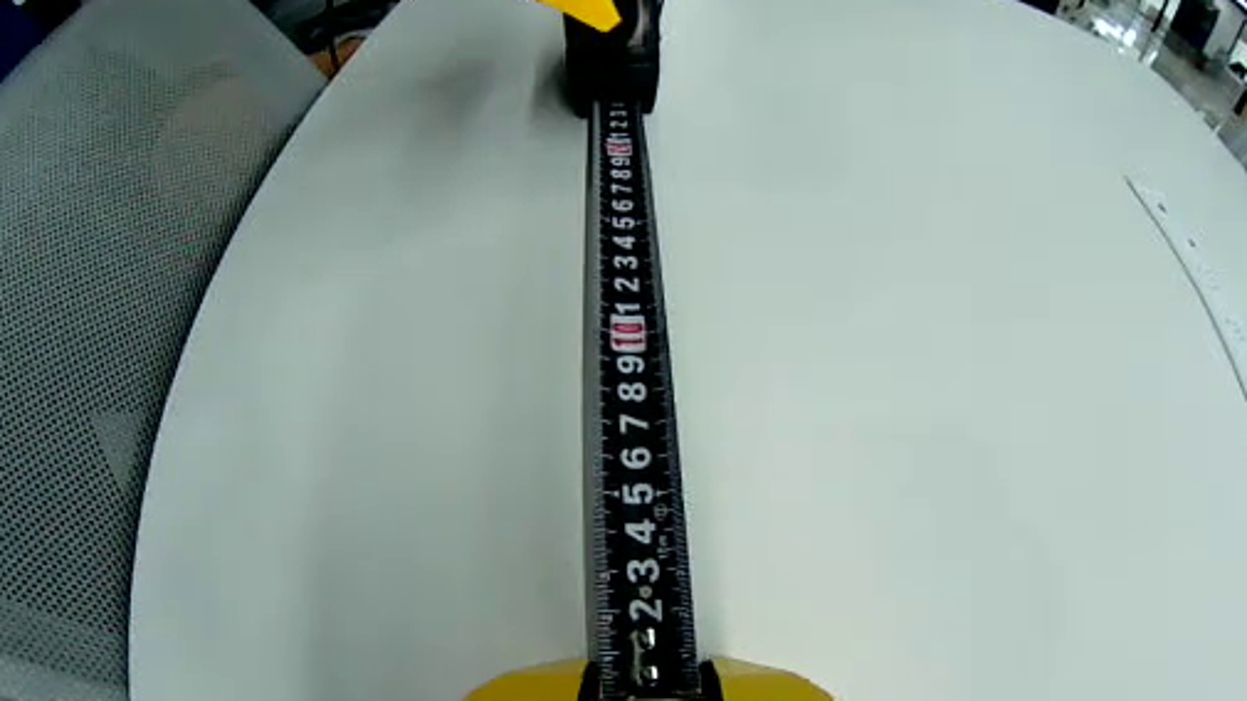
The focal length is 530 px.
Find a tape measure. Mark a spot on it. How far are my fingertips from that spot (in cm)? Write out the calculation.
Where the fingertips would meet: pixel (648, 655), depth ~ 12.5 cm
Tape measure: pixel (645, 638), depth ~ 11.2 cm
Ahead = object depth - fingertip depth = 11.2 - 12.5 = -1.3 cm
Right of the fingertips ~ -0.1 cm
Down from the fingertips ~ -1.1 cm
Straight-line distance = sqrt(ahead**2 + right**2 + down**2) = sqrt((-1.3)**2 + (-0.1)**2 + (-1.1)**2) = 1.7 cm
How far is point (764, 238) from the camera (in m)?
0.188
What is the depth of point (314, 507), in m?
0.151
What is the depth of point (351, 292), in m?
0.189
